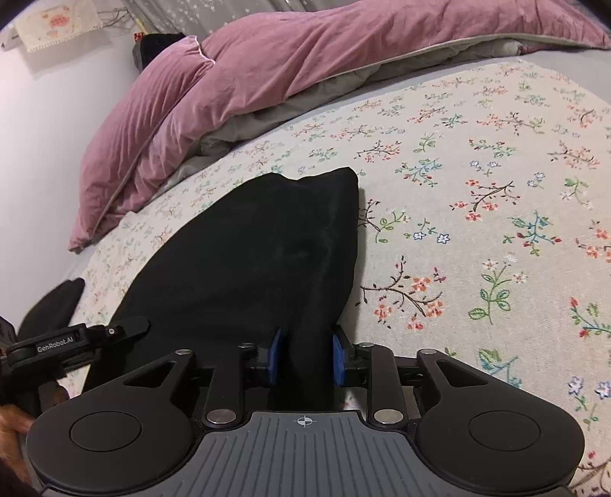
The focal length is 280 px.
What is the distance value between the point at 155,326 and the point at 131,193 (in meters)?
0.688

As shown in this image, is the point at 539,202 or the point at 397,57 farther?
the point at 397,57

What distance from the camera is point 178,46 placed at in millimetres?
584

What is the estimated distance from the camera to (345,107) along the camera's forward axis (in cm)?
44.9

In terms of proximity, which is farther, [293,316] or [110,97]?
[110,97]

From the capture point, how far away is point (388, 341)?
14.5 cm

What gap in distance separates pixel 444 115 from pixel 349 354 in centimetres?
32.2

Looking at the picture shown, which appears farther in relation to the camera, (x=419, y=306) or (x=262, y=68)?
(x=262, y=68)

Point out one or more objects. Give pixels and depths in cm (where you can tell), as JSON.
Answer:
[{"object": "pants", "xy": [248, 260], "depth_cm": 18.8}, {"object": "white wall", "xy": [38, 134]}, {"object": "bedspread", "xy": [477, 191], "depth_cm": 18.5}]

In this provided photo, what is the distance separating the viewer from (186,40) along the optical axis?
619 millimetres

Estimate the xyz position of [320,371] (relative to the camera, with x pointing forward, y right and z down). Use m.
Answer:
(0.116, 0.005, 0.046)

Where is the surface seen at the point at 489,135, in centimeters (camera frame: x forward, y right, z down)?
(22.2, 18.0, -12.8)

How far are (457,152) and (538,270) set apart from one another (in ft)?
0.495

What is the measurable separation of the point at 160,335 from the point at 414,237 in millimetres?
192

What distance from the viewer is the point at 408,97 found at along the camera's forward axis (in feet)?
1.231

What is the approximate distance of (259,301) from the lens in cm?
16.1

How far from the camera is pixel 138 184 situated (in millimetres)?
671

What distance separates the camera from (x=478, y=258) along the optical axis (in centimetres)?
15.0
